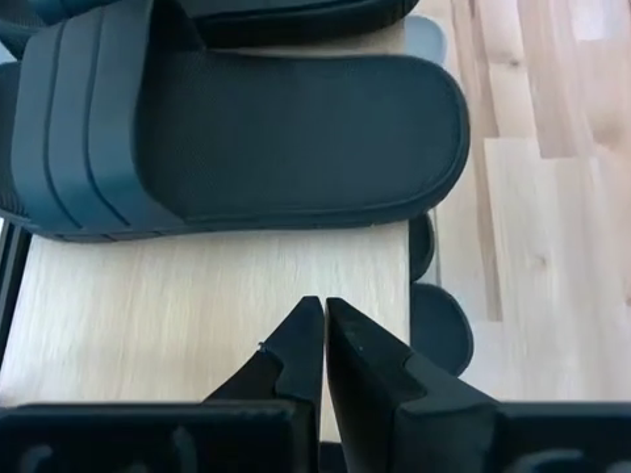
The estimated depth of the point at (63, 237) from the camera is 8.1 inches.
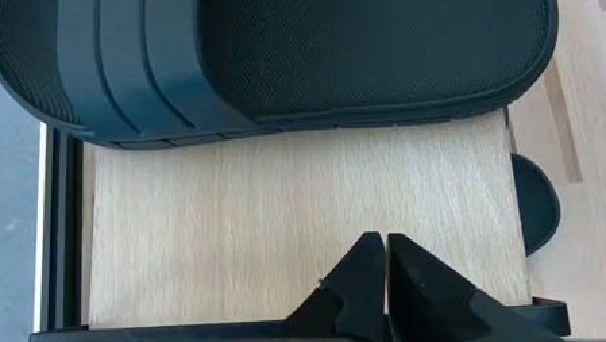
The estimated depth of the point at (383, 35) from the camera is 7.3 inches.
